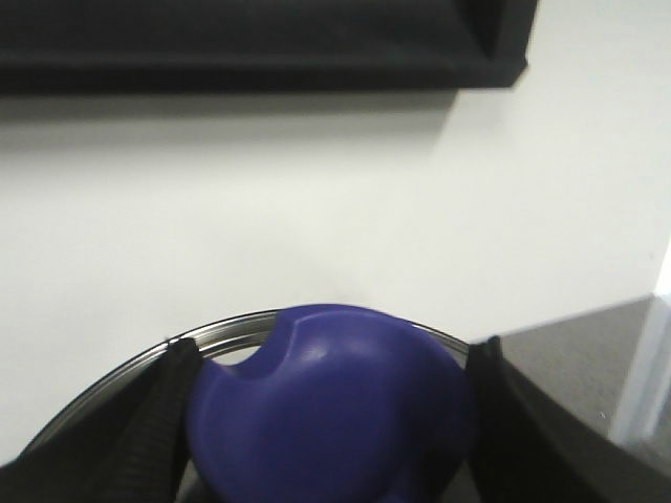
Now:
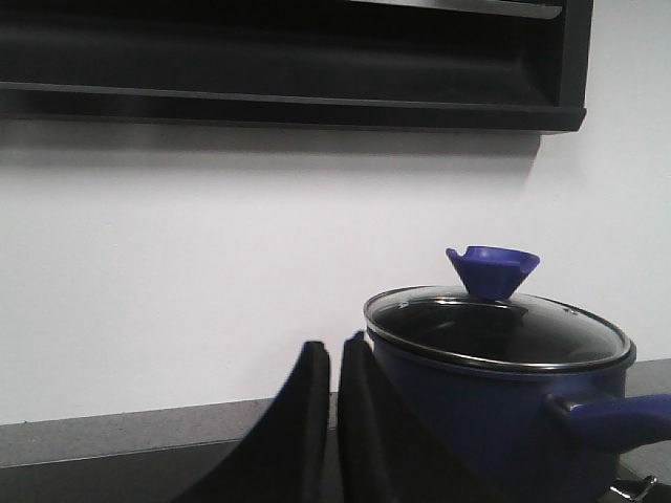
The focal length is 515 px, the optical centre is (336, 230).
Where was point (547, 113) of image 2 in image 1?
[476, 68]
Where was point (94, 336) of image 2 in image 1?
out of view
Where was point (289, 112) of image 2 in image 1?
[53, 80]
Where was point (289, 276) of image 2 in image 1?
[105, 301]
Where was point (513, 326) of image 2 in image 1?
out of view
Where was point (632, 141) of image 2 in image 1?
[569, 87]
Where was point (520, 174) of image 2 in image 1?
[431, 136]
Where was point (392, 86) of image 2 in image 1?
[246, 21]
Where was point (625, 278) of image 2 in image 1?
[535, 249]
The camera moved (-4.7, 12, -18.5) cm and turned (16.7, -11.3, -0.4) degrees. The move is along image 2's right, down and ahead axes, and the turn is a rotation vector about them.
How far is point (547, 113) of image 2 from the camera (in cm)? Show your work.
Same point in image 1: (476, 68)
Lens distortion: small
Without the rotation = (476, 68) rotated by (-16.7, 11.3, 0.4) degrees = (584, 219)
Parallax in y = 219 − 113 = 106 px
Pixels from centre = 219 − 230 = -11 px
Depth = (focal length × move down − pixels from centre × move ahead) ÷ parallax = (515 × 12 − (-11) × (-18.5)) ÷ 106 = (6180 − 203.5) ÷ 106 = 5976.5 ÷ 106 = 56.4 cm
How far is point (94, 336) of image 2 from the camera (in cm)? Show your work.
Same point in image 1: out of view, so can't triangulate
Estimated depth ≈ 53.8 cm
